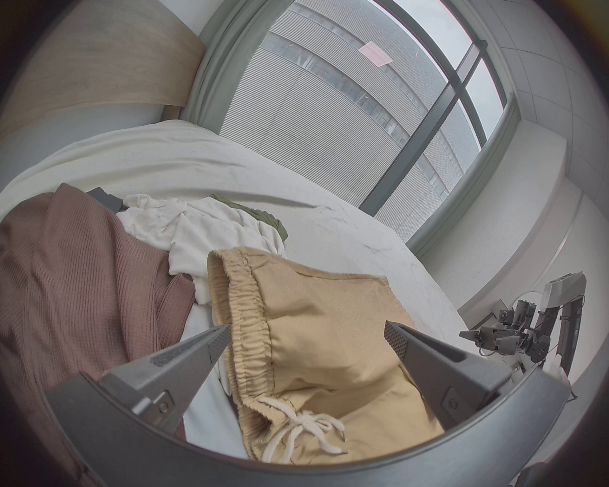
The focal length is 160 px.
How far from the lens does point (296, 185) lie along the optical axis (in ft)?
2.38

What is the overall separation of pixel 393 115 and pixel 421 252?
4.974ft

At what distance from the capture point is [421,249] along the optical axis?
1.69 metres

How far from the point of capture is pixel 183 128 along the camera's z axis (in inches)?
22.36

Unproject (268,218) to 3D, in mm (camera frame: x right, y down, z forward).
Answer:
(-69, -48, 304)

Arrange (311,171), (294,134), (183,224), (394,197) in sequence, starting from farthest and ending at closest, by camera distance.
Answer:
1. (394,197)
2. (311,171)
3. (294,134)
4. (183,224)

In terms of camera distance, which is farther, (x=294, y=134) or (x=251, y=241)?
(x=294, y=134)

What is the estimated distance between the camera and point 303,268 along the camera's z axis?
0.27 m

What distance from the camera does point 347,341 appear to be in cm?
15.9

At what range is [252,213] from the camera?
0.961 feet

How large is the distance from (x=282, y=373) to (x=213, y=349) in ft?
0.23

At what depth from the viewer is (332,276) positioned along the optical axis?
329mm

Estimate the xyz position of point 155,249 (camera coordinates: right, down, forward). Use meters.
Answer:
(-0.158, 0.006, 0.136)

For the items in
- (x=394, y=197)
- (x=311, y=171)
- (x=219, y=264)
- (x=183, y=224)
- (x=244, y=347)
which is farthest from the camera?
(x=394, y=197)

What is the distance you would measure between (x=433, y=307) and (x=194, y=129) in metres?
1.40

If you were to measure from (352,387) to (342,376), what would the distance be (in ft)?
0.10

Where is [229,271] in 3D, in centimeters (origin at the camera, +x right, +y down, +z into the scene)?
(-6.1, 2.2, 12.5)

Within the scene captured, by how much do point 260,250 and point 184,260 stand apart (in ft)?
0.27

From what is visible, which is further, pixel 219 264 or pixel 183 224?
pixel 183 224

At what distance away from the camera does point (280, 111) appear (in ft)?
2.96

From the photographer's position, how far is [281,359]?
0.11m

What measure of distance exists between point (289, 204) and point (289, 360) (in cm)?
46.4

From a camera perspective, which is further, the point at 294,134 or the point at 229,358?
the point at 294,134
